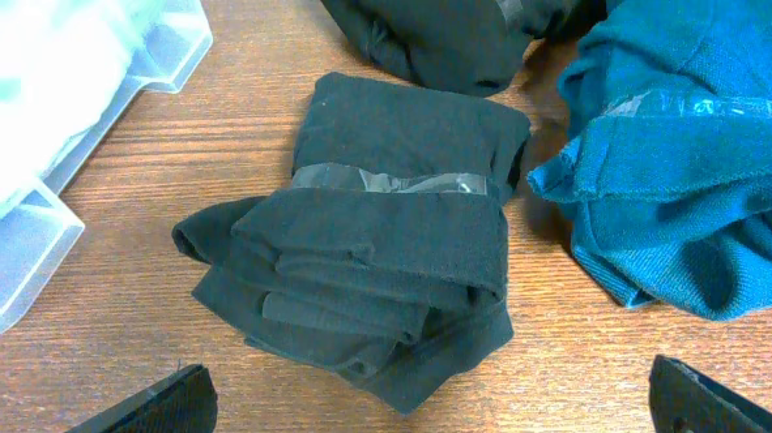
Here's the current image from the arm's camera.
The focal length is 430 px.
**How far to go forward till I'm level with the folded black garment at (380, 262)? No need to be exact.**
Roughly 7 centimeters.

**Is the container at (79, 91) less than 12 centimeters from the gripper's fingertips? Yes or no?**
No.

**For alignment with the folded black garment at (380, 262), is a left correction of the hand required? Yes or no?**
Yes.

